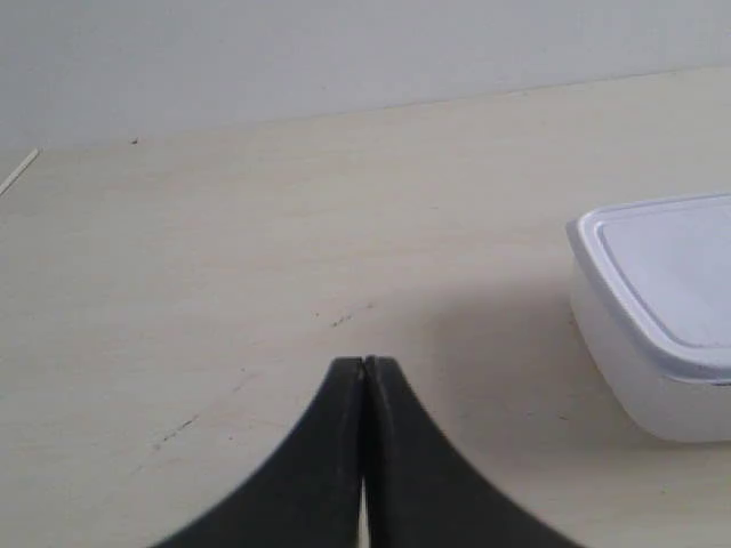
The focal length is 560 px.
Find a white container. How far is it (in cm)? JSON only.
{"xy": [651, 293], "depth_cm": 27.3}
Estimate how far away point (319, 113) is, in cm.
66.0
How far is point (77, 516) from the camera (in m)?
0.28
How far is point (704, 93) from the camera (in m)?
0.59
